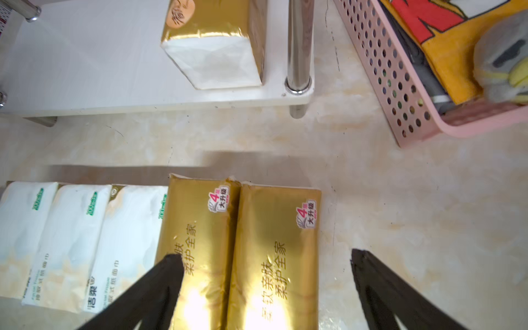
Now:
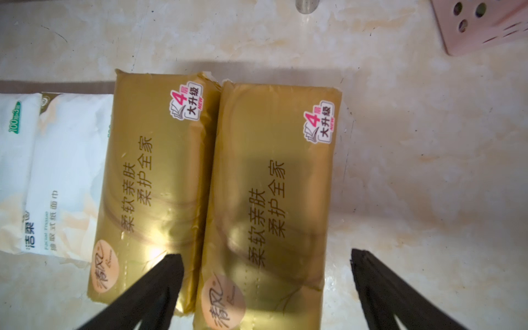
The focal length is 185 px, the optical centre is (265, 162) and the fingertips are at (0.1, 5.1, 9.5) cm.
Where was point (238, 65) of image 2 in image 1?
[249, 154]
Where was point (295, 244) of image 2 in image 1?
[294, 304]
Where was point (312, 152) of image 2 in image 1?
[303, 235]
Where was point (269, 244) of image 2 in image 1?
[276, 304]
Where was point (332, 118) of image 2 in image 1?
[315, 210]
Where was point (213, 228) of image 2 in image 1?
[236, 292]
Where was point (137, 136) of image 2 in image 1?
[185, 224]
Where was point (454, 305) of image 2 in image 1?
out of view
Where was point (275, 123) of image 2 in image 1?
[278, 215]
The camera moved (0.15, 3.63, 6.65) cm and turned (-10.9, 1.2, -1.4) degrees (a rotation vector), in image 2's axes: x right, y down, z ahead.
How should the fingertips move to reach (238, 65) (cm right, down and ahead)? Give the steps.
Match in image 1: (249, 154)
Lens distortion: small, but non-square pixels can throw off triangulation
Estimated depth ≈ 20.4 cm
Right of the camera ≈ -3.0 cm
Down from the camera ≈ -10.0 cm
From the fingertips = (right, down, depth) − fingertips = (-3.0, -10.0, 20.4) − (0.1, 5.1, 9.5) = (-3.1, -15.1, 10.9) cm
Is that point where the fingertips would close? no
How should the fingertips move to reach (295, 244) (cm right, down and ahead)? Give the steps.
Match in image 1: (294, 304)
Lens distortion: small, but non-square pixels can throw off triangulation
Estimated depth ≈ 11.0 cm
Right of the camera ≈ 1.8 cm
Down from the camera ≈ 4.6 cm
From the fingertips = (right, down, depth) − fingertips = (1.8, 4.6, 11.0) − (0.1, 5.1, 9.5) = (1.7, -0.5, 1.5) cm
Is that point where the fingertips would close? no
